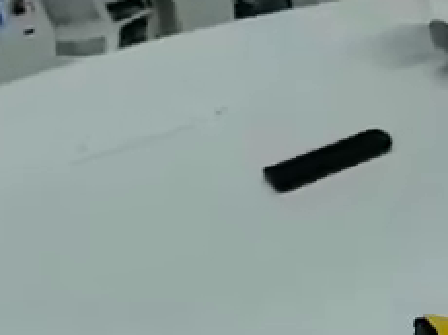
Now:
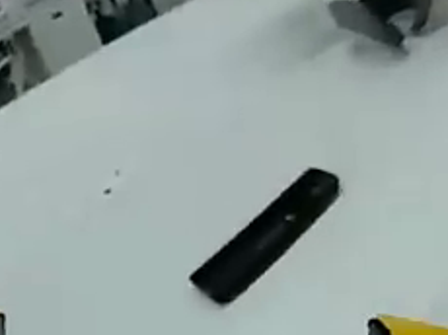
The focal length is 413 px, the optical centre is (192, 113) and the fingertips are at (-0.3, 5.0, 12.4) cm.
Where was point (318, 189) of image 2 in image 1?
[375, 142]
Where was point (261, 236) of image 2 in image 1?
[324, 156]
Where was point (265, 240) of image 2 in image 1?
[327, 159]
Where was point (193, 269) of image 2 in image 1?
[267, 165]
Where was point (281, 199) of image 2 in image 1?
[346, 140]
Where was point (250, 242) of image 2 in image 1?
[315, 158]
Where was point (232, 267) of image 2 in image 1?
[297, 169]
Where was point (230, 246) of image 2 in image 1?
[299, 158]
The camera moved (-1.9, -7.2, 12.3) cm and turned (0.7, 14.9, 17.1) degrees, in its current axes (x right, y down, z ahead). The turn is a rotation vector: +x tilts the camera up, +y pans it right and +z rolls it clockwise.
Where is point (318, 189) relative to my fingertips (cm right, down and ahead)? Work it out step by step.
In image 1: (375, 142)
Lens distortion: too large to triangulate
Estimated depth ≈ 33.6 cm
Right of the camera ≈ 10.7 cm
Down from the camera ≈ 6.5 cm
From the fingertips = (right, down, depth) − fingertips = (10.7, 6.5, 33.6) − (-0.3, 5.0, 12.4) = (11.0, 1.5, 21.2) cm
If I closed now, would that point be between the fingertips? no
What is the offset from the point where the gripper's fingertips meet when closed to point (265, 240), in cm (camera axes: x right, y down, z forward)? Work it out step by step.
In image 1: (327, 159)
Lens distortion: small
Without the rotation = (327, 159) rotated by (-0.7, -14.9, -17.1) degrees = (224, 137)
Parallax in y = 137 − 240 = -103 px
Pixels from centre = 137 − 113 = 24 px
Depth = (focal length × move down − pixels from centre × move ahead) / parallax = (413 × (-7.2) − 24 × 12.3) / (-103) = (-2973.6 − 295.2) / (-103) = -3268.8 / (-103) = 31.7 cm
Right of the camera ≈ 5.9 cm
Down from the camera ≈ 10.2 cm
From the fingertips = (right, down, depth) − fingertips = (5.9, 10.2, 31.7) − (-0.3, 5.0, 12.4) = (6.2, 5.2, 19.3) cm
If I closed now, would that point be between the fingertips? no
